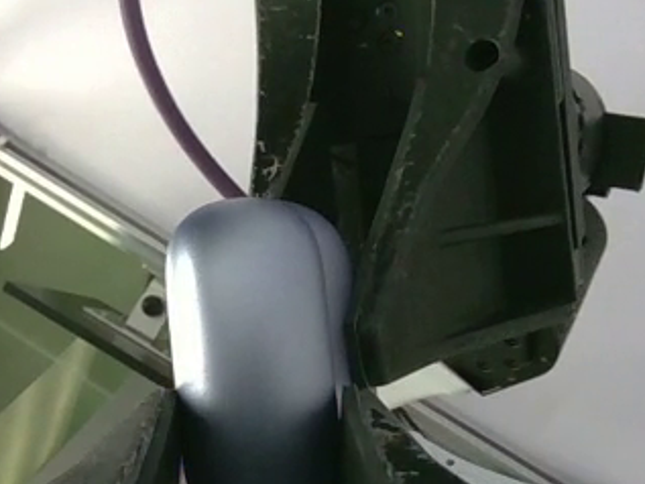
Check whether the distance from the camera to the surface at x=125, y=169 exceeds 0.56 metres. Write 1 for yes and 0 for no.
1
